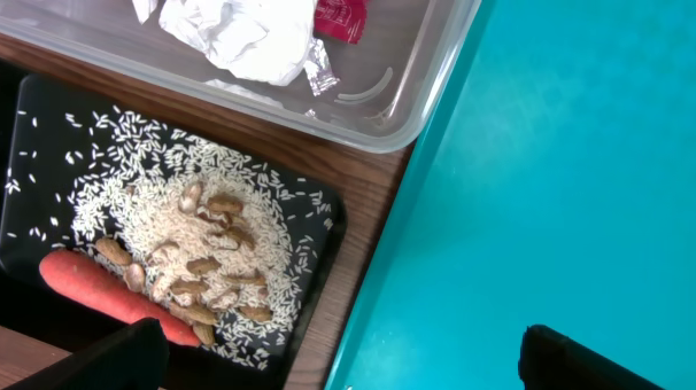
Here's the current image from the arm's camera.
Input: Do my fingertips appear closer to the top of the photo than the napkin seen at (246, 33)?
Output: No
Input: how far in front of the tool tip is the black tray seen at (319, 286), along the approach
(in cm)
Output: 15.7 cm
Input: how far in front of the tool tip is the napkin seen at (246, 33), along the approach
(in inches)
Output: 5.9 in
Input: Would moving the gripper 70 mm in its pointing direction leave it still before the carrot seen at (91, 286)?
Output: Yes
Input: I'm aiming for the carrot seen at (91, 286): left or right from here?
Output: Left
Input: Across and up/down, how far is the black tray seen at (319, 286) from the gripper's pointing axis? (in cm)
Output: 1.9 cm to the left / 10.6 cm down
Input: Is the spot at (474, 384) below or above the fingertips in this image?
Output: Below
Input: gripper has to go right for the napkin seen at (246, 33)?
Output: No
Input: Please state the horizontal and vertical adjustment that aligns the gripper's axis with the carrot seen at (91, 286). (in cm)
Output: 19.2 cm to the left / 10.4 cm down
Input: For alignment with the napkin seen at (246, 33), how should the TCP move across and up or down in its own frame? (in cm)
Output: 5.3 cm to the left / 6.8 cm up
